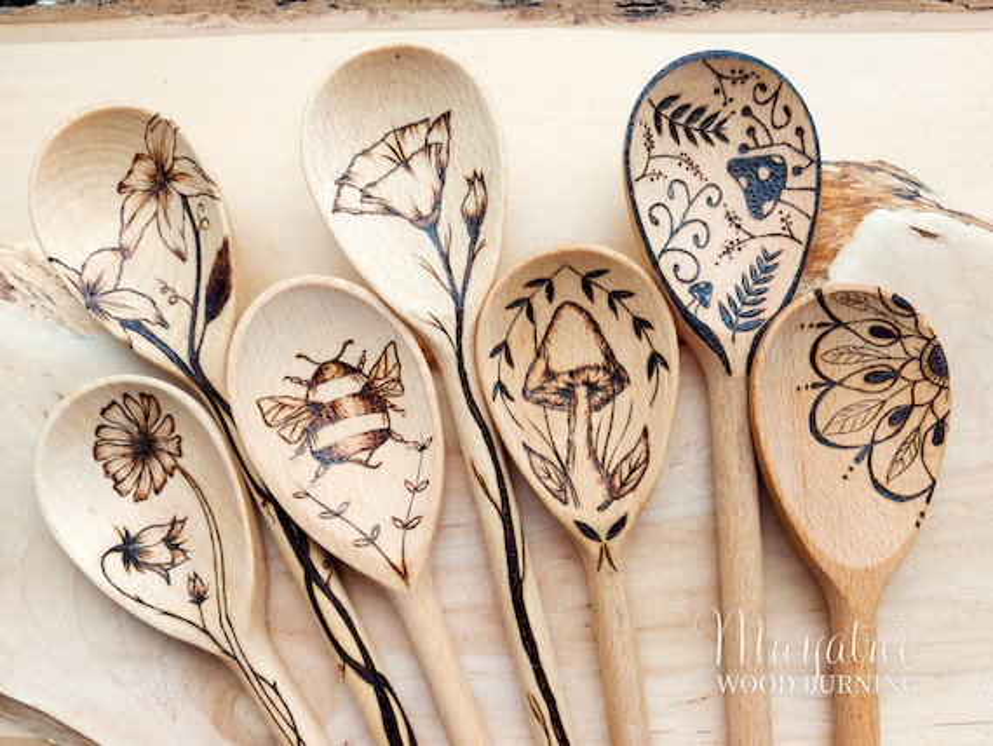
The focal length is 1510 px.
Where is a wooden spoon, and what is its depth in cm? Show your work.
Location: (586, 420)
Edge pixels: (561, 250), (631, 741)
Span in pixels = √((631 - 561)² + (741 - 250)²) = 496 px
Actual span ≈ 15.0 cm
Depth = focal length · actual span / span in pixels = 1510 · 15.0 / 496 = 45.7 cm
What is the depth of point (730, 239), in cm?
46.9
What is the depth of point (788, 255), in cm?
46.7
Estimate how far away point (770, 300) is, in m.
0.462
